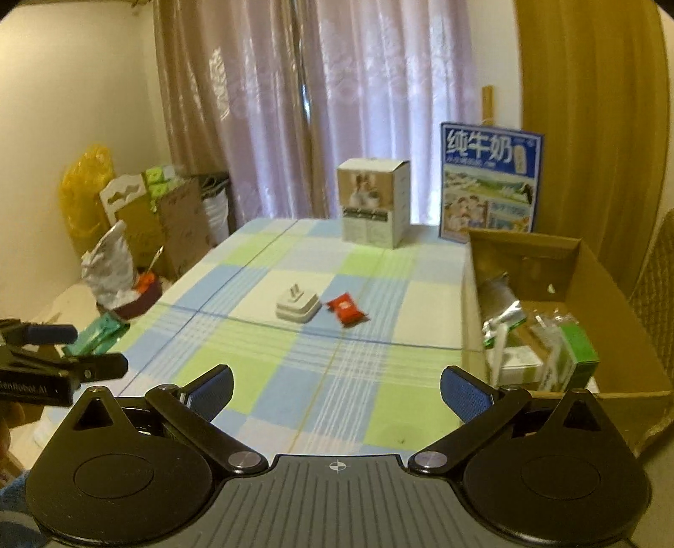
> Given point [477, 142] and point [523, 330], return the one farther from the camera.
Point [477, 142].
> How far does point [89, 262] lie from the point of view of this shot in centimeters?
It's about 97.5 centimeters away.
> Where in the image do you see a green carton, and how far from the camera (in centimeters)?
[578, 350], 24.1 centimeters
> How far does the blue milk carton case lie from the point of view of this shot in centimeters?
I'd say 59.8 centimeters.
> If you measured from the camera, would the white charger block or point [238, 242] be closer?
That would be the white charger block.
> Do you see a white product box anywhere? Return a boolean.
True
